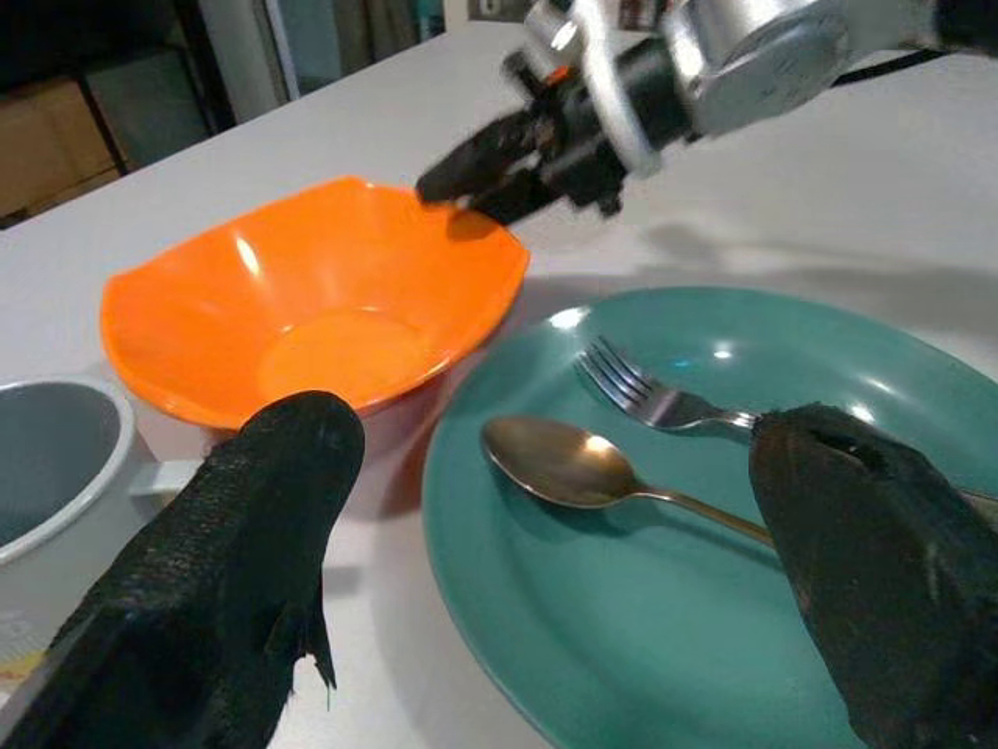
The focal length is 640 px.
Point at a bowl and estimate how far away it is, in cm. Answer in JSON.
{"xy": [348, 289], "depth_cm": 35.5}
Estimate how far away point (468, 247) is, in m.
0.316
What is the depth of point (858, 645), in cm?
7.4
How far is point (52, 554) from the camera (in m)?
0.174
